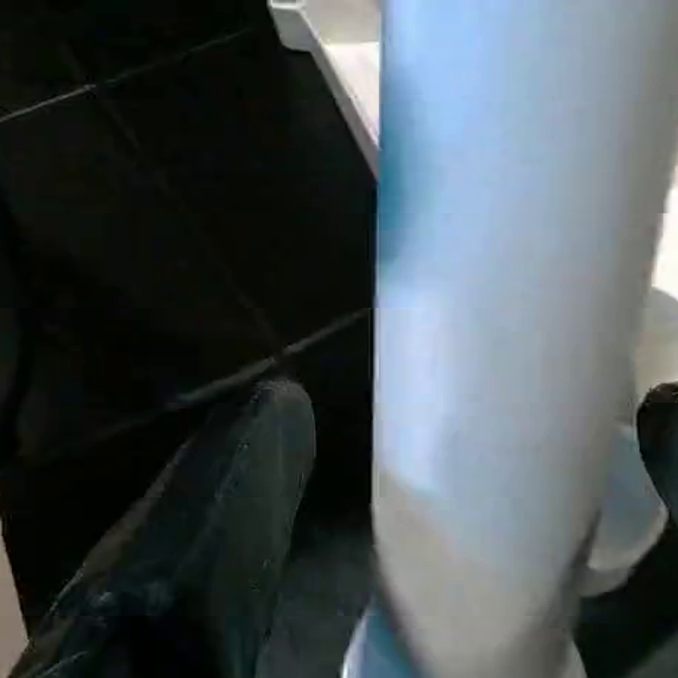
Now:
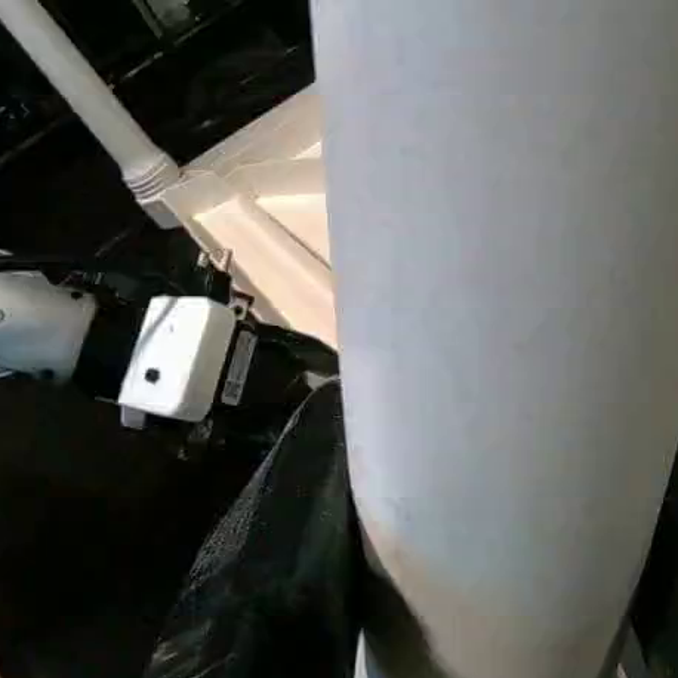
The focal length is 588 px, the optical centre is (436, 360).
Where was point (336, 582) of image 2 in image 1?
on the gripper
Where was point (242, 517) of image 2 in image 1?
on the gripper
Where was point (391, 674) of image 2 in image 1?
on the gripper
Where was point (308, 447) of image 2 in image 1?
on the gripper
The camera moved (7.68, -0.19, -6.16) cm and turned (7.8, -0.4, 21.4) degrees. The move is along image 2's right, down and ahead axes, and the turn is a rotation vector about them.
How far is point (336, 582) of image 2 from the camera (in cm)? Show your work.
Match in image 1: it moves with the camera, so can't triangulate
Depth ≈ 6.2 cm
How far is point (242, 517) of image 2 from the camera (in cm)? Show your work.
Match in image 1: it moves with the camera, so can't triangulate
Depth ≈ 6.3 cm
